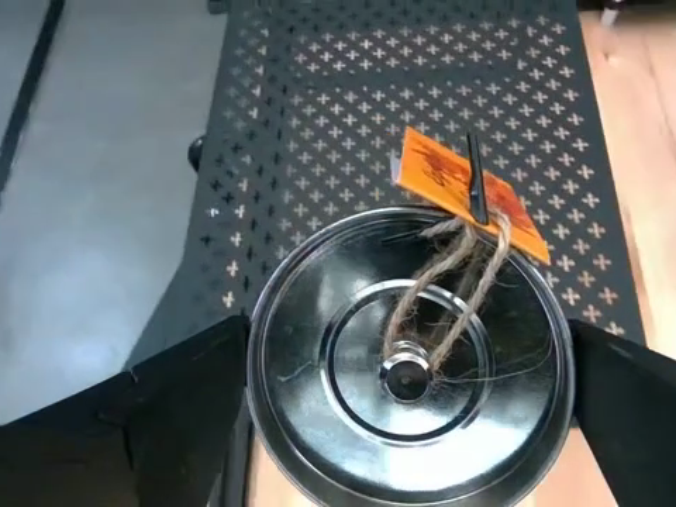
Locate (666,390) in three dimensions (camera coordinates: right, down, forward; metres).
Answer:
(0.052, 0.022, 0.069)

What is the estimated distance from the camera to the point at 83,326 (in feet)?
4.305

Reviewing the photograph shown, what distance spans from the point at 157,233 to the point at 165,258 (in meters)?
0.093

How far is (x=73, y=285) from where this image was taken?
1367 millimetres

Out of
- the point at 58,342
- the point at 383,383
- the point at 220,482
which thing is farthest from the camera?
the point at 58,342

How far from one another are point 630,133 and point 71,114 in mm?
1766

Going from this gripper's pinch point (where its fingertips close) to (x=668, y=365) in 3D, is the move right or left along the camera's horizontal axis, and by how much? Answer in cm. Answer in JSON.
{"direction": "right", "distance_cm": 4.2}

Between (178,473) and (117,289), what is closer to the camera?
(178,473)

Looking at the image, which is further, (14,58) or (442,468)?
(14,58)

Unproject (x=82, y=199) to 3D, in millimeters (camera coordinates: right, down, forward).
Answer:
(-810, -172, 1481)

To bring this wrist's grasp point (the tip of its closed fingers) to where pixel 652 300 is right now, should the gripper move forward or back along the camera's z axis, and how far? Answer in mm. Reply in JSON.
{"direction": "forward", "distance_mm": 209}

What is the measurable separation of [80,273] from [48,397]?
0.352 m

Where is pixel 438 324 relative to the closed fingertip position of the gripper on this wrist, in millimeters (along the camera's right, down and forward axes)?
(8, -4, -5)

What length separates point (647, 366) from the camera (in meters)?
0.075

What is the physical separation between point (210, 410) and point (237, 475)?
263mm

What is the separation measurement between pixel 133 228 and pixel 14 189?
0.478 metres

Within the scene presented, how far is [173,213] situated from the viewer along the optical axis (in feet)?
4.617

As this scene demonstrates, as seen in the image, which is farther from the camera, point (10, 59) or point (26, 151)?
point (10, 59)

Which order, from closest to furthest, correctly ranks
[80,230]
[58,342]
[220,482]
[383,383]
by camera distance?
1. [383,383]
2. [220,482]
3. [58,342]
4. [80,230]

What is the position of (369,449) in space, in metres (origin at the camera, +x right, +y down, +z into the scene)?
(0.007, 0.046, 0.105)

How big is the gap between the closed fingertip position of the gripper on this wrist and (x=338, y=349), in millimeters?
16

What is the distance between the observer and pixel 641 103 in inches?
14.94

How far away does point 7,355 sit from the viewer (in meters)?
1.314

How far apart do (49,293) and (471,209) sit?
1.549 metres

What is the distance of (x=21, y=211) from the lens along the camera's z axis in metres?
1.499

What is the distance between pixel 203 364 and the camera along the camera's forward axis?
0.081 meters

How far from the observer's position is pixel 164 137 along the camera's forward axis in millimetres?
1528
